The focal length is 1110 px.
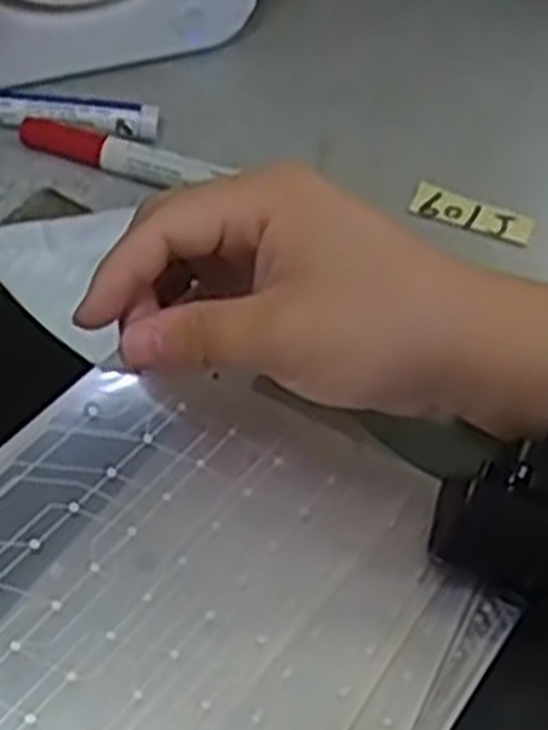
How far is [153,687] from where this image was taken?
33.0cm

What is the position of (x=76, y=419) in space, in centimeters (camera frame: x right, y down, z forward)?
(-6.6, 1.8, 36.7)

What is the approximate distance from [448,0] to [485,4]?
0.022 m

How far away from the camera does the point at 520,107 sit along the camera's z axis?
2.250 feet

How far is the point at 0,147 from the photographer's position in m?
0.548

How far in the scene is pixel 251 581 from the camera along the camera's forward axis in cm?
36.4

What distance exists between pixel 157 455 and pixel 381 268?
9.7 centimetres

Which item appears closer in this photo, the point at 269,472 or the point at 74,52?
the point at 269,472

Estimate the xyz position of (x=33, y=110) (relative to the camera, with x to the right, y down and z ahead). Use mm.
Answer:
(-118, -123, 551)

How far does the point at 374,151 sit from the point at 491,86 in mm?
167

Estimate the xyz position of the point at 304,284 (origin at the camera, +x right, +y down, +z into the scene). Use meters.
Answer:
(0.009, -0.025, 0.361)

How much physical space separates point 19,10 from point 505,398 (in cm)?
33.2

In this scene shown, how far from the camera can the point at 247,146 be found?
581 millimetres

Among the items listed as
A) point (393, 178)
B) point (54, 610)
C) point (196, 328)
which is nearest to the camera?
point (54, 610)

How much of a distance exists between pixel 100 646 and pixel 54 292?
0.173m

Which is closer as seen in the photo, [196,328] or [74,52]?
[196,328]

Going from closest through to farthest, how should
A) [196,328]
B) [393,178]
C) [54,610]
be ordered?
1. [54,610]
2. [196,328]
3. [393,178]

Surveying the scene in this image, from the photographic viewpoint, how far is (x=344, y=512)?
0.396m

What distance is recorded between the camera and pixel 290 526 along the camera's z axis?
1.263 feet

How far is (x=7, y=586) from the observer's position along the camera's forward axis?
0.333 meters

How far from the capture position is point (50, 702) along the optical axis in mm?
318

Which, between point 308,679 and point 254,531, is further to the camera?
point 254,531

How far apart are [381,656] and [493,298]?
0.121m
